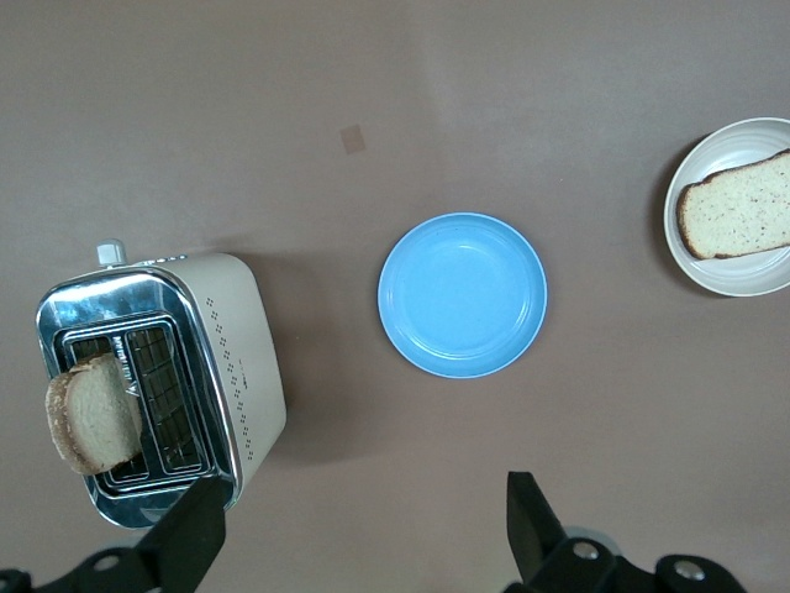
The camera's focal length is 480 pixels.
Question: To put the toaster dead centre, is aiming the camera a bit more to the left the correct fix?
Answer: Yes

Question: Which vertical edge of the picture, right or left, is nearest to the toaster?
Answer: Left

